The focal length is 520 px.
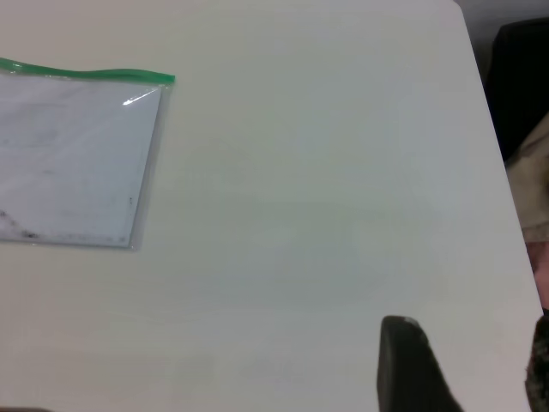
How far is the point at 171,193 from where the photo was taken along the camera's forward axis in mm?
548

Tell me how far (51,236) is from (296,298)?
0.799 feet

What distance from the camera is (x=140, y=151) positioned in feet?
1.864

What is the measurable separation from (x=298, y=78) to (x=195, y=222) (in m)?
0.240

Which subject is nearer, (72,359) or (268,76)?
(72,359)

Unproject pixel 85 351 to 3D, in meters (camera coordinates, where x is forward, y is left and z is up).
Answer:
(0.459, 0.161, -0.123)

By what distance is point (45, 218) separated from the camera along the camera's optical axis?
1.696ft

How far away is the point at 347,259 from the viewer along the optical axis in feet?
1.710

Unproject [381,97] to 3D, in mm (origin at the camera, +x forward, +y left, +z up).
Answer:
(642, -137, 139)

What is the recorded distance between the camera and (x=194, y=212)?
53.8 centimetres

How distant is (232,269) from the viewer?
1.666ft

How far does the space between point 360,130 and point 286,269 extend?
203 mm

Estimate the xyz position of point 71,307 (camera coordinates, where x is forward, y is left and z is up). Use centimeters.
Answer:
(47.8, 18.0, -8.8)

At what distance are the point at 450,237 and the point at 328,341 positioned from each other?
0.174 metres

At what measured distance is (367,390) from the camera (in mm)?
456

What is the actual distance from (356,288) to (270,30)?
0.375 metres

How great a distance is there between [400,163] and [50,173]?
37.7 centimetres

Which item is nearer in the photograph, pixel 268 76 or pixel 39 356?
pixel 39 356

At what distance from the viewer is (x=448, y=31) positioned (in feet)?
2.349

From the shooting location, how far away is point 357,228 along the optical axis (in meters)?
0.541
